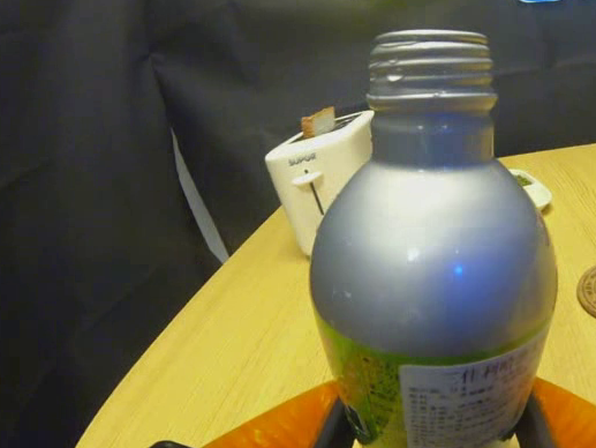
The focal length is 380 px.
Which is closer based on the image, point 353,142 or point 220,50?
point 353,142

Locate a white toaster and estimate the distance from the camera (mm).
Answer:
(316, 172), 417 mm

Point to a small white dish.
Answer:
[535,189]

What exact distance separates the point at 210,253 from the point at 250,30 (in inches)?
23.43

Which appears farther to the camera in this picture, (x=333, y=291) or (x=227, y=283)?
(x=227, y=283)

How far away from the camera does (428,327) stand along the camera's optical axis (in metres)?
0.069

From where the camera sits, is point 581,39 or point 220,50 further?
point 220,50

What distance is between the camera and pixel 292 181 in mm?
430

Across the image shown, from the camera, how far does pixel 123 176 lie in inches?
30.41

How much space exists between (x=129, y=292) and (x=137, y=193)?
0.241 meters

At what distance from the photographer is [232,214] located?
93.4 cm

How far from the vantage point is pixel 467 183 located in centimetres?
7.3

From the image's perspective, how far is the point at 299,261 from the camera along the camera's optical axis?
1.705 ft

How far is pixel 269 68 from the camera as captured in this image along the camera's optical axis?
75.6 cm

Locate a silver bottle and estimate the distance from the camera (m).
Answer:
(432,266), 0.069 m

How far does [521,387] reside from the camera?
79mm

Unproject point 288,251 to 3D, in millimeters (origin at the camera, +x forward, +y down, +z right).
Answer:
(569, 46, -15)

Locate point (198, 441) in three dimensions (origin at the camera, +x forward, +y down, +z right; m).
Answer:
(0.266, 0.202, -0.105)

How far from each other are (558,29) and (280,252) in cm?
71.2

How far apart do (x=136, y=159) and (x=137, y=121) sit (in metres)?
0.100
